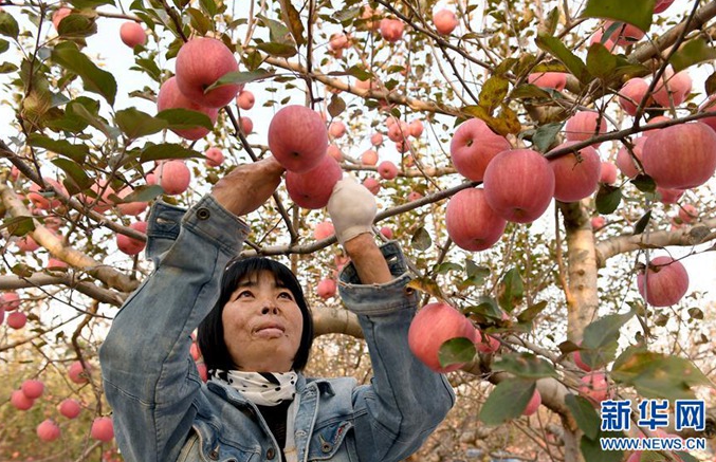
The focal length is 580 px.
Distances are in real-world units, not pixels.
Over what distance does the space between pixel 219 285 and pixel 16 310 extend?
2861 mm

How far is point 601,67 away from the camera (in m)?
0.89

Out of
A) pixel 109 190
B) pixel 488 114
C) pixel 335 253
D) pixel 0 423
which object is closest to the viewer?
pixel 488 114

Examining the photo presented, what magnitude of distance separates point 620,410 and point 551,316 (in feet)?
14.6

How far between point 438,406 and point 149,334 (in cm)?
70

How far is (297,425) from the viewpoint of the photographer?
1.47 m

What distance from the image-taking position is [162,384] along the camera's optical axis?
116cm

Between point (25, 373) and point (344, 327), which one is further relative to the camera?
point (25, 373)

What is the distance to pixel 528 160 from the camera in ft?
3.34

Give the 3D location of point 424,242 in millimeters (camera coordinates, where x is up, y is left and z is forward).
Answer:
(-27, -155, 1343)

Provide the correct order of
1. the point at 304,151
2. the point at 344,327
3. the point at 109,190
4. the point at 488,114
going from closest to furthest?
1. the point at 488,114
2. the point at 304,151
3. the point at 109,190
4. the point at 344,327

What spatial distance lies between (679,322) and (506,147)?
191cm

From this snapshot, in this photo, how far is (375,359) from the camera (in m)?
1.37

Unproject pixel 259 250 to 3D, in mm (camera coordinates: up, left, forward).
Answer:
(-60, 310, 1819)

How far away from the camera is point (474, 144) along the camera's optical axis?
3.88 feet

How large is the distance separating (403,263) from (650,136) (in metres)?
0.60

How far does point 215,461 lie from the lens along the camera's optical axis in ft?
4.40

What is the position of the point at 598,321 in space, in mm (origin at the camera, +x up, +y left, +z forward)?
(-122, -321, 771)

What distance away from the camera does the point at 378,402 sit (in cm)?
145

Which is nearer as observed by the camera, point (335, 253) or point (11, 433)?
point (335, 253)

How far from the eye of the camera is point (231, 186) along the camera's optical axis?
1.21m

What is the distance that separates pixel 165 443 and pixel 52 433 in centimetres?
322
